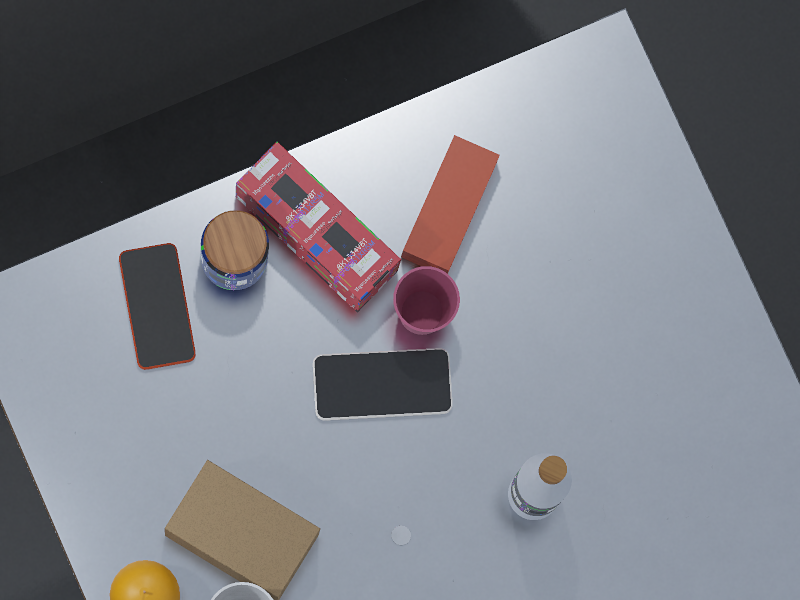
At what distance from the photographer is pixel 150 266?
4.042 metres

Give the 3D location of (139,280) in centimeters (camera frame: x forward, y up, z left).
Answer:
(403.9, 2.3, 30.4)

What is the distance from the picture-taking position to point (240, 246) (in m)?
3.954

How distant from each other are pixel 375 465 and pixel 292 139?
3.137 ft

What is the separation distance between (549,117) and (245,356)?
462 millimetres

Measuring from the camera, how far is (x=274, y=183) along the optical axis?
3.996 metres

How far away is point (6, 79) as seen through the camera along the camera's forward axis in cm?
434.9

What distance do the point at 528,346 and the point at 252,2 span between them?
719mm

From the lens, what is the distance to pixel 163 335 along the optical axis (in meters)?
4.029

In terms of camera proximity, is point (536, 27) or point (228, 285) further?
point (536, 27)

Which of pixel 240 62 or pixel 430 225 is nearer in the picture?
pixel 430 225

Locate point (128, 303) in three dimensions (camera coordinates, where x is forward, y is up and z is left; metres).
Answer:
(4.033, -0.004, 0.316)

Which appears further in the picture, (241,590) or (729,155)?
(729,155)

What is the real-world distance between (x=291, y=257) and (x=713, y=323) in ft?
1.650

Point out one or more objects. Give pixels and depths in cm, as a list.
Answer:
- block [450,205]: 404.1 cm
- box [317,226]: 399.0 cm

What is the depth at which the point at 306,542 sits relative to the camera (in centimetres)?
392.5

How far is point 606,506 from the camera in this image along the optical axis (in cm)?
403.2

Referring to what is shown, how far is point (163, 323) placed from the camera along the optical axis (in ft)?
13.226
